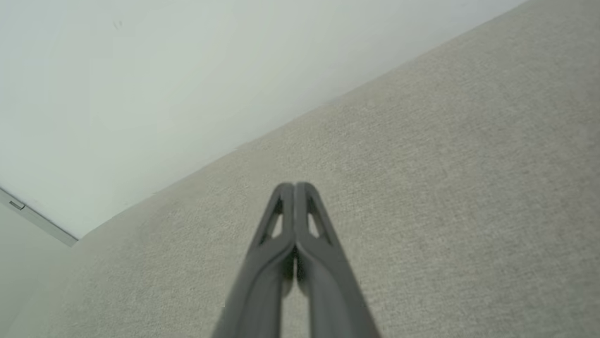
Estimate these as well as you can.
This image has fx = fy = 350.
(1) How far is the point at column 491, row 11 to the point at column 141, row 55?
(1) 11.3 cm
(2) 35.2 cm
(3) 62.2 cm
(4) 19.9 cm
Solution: 3
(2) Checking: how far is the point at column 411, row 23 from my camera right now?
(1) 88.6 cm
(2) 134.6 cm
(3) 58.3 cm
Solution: 3
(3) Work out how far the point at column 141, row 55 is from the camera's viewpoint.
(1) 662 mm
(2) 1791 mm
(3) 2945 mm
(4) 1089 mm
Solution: 1
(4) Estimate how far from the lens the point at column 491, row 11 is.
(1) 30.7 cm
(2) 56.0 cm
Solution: 2
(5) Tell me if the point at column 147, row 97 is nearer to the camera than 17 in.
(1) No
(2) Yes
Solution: 1
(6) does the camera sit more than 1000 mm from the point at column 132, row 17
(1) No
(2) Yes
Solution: 1
